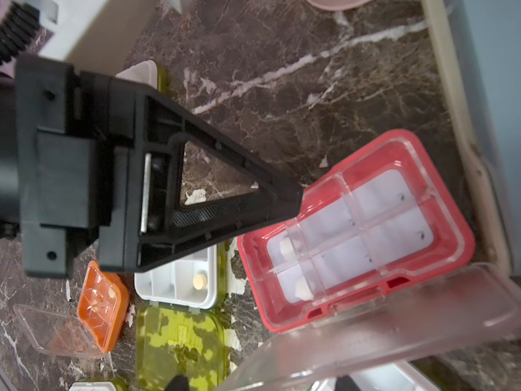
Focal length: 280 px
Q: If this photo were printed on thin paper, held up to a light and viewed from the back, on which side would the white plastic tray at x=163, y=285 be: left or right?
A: Right
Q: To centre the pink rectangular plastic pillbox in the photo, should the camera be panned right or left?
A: Right
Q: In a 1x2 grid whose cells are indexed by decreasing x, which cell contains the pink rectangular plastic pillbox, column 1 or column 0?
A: Column 0
